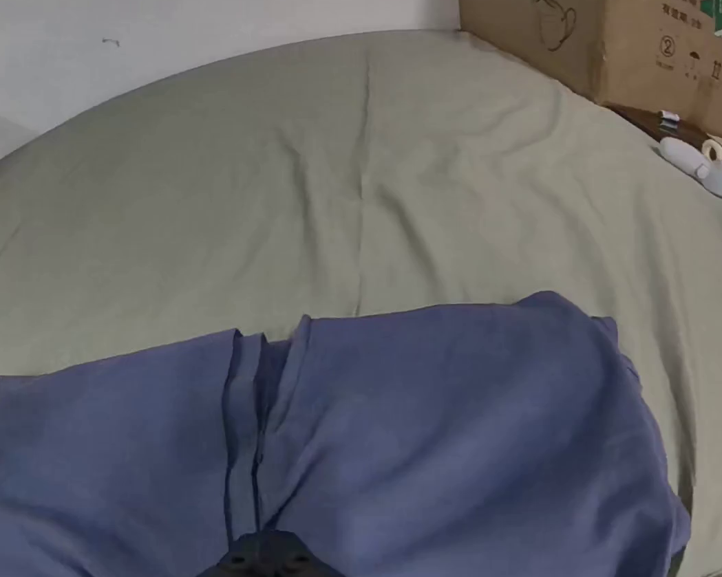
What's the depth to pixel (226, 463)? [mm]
154 millimetres

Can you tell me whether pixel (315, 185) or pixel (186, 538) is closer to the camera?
pixel (186, 538)

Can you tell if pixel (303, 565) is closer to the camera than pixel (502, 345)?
yes

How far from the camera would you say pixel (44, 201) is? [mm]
461 millimetres

